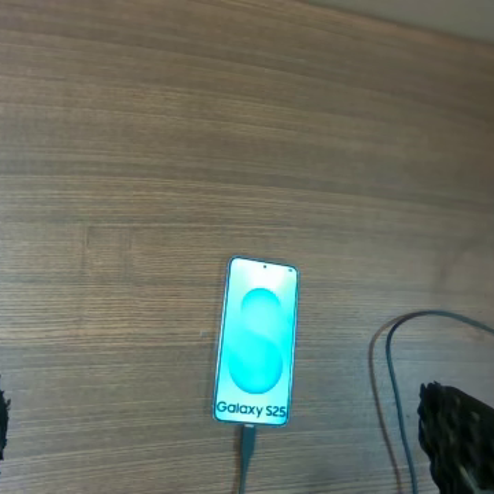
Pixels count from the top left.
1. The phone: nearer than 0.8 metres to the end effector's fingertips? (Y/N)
Y.
